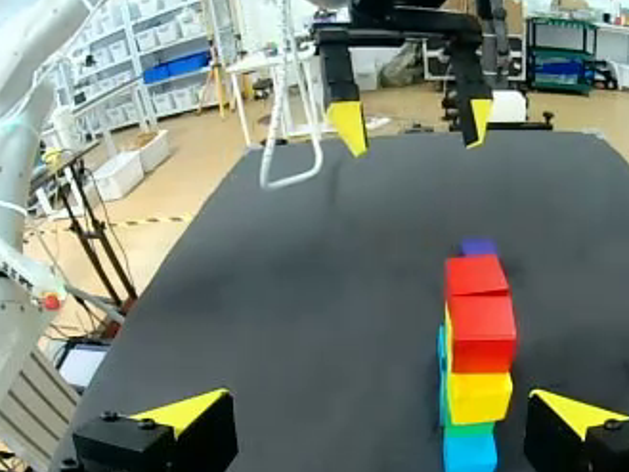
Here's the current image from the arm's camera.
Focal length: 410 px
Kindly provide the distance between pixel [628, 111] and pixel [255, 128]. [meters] 3.34
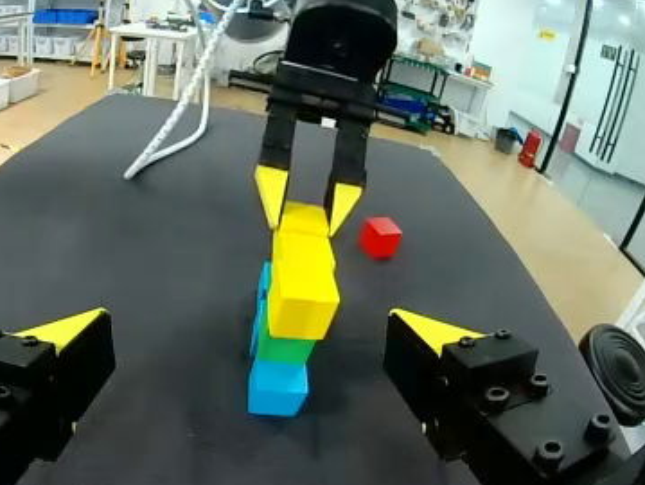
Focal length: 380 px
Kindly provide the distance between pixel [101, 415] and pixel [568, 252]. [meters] 2.95
